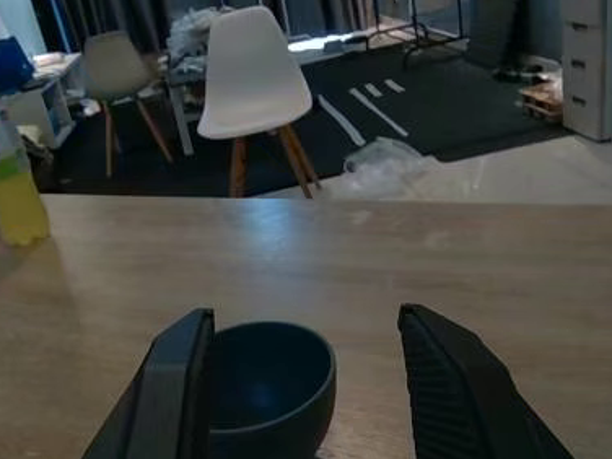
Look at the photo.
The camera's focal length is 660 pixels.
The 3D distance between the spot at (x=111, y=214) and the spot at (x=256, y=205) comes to 6.9 inches.
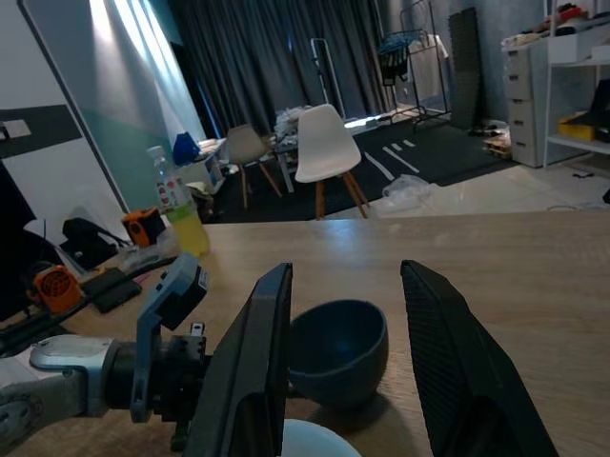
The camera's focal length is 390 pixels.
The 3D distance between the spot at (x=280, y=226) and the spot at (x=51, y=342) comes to 18.3 inches.
